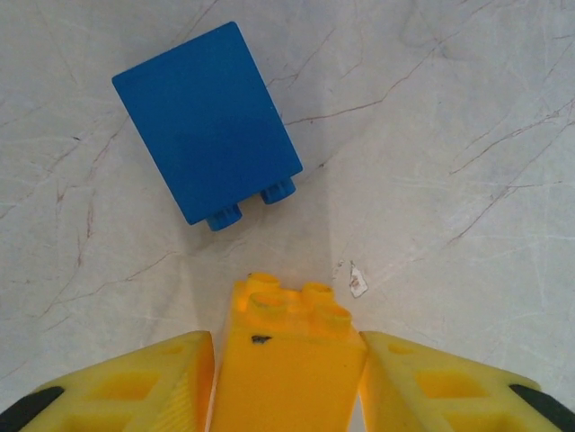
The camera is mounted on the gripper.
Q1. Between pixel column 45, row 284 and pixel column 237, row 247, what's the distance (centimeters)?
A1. 5.5

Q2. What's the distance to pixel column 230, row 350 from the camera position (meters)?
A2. 0.076

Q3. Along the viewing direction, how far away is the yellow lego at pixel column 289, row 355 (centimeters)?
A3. 7.7

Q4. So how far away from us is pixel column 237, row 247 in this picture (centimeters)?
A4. 10.4

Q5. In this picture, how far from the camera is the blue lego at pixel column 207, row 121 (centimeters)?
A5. 8.2

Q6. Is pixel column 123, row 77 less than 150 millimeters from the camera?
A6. Yes.

